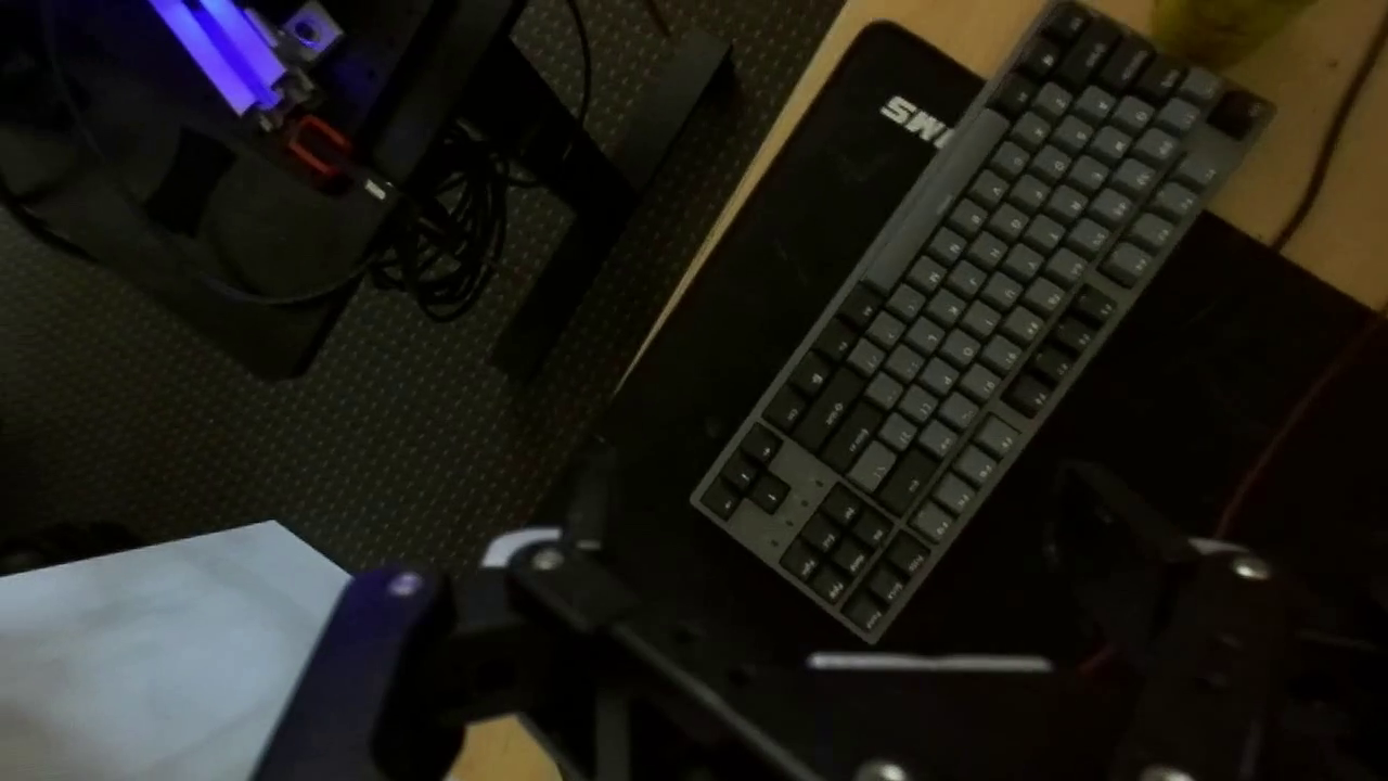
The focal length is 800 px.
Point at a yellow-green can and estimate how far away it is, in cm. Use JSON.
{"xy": [1211, 36], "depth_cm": 42.0}
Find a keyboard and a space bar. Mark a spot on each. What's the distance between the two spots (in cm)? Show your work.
Keyboard: at (1106, 133), depth ≈ 42.5 cm
Space bar: at (976, 142), depth ≈ 44.0 cm
Gap across the image ≈ 6.4 cm
Depth gap = 44.0 − 42.5 = 1.5 cm
Distance = √(gap across the image² + depth gap²) = √(6.4² + 1.5²) = 6.6 cm
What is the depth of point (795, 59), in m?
1.26
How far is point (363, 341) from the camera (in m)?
1.35
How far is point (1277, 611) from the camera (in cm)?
10.5
